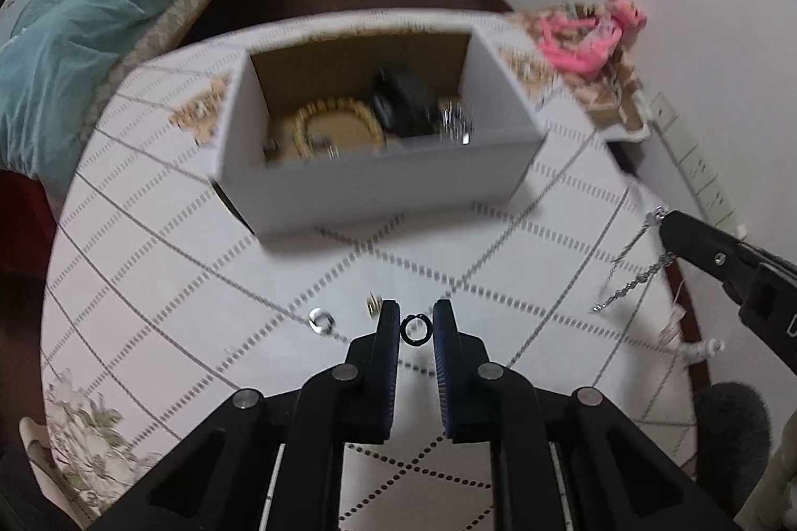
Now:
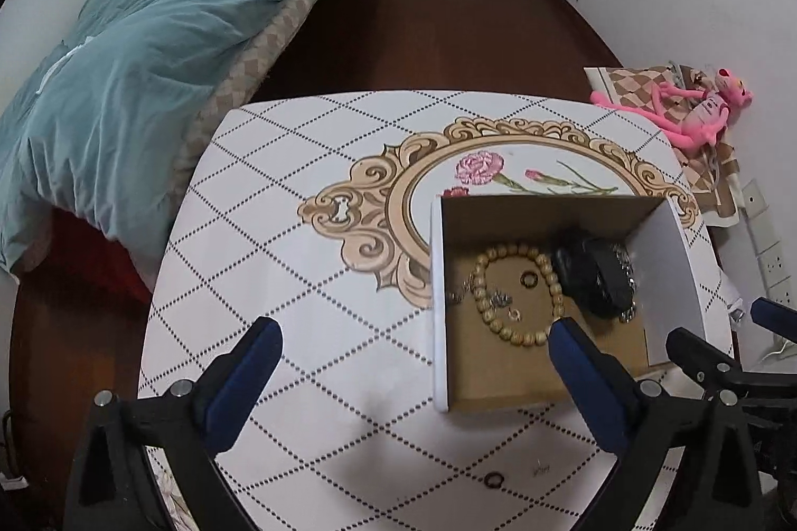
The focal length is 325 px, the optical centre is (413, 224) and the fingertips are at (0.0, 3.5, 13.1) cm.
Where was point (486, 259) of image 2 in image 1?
[306, 113]
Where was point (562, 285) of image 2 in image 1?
[383, 126]
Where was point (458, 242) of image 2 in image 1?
[282, 103]
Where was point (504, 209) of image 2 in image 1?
[315, 60]
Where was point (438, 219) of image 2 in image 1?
[245, 69]
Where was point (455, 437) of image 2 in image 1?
[278, 275]
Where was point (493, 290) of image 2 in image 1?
[314, 138]
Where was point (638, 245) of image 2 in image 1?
[466, 90]
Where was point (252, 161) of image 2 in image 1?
[142, 97]
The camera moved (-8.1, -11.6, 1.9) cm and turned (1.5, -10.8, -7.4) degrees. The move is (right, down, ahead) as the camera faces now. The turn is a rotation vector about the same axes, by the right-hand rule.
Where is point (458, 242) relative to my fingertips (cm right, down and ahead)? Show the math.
Same point in image 1: (282, 103)
Lens distortion: too large to triangulate
Depth by eye ≈ 23.8 cm
Right of the camera = (x − centre x) × depth ÷ focal length = (458 − 413) × 23.8 ÷ 325 = 3.3 cm
Down from the camera = (y − centre y) × depth ÷ focal length = (242 − 224) × 23.8 ÷ 325 = 1.3 cm
Offset = (right, down, depth) − fingertips = (3.3, 1.3, 23.8) − (0.0, 3.5, 13.1) = (3.3, -2.2, 10.7) cm
Is that point where the fingertips would close? no
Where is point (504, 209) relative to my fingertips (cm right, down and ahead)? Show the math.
Same point in image 1: (315, 60)
Lens distortion: too large to triangulate
Depth by eye ≈ 20.2 cm
Right of the camera ≈ 5.8 cm
Down from the camera ≈ -1.0 cm
Offset = (right, down, depth) − fingertips = (5.8, -1.0, 20.2) − (0.0, 3.5, 13.1) = (5.8, -4.5, 7.1) cm
Is that point where the fingertips would close? no
